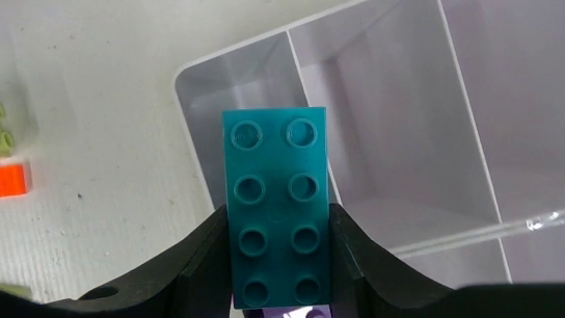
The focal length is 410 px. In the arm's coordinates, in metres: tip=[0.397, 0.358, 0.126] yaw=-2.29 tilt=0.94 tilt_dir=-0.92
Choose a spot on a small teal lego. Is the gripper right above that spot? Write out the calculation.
Small teal lego: pixel (275, 147)
Spot straight below the gripper: (282, 212)
Error right in the picture ≈ -0.008 m
Error up in the picture ≈ 0.022 m
Picture right, in the arm's axes = (cos(yaw), sin(yaw)) = (cos(-2.29), sin(-2.29)) = (-0.659, -0.752)
Picture up, in the arm's axes = (-sin(yaw), cos(yaw)) = (0.752, -0.659)
Move = error right × picture right + error up × picture up = -0.008 × (-0.659, -0.752) + 0.022 × (0.752, -0.659) = (0.022, -0.008) m
New position = tip + move = (0.397, 0.358) + (0.022, -0.008) = (0.419, 0.350) m
Distance to move = √(0.022² + (-0.008)²) = 0.023 m
Lined up (within 0.02 m)? 0.023 ≥ 0.02, so no
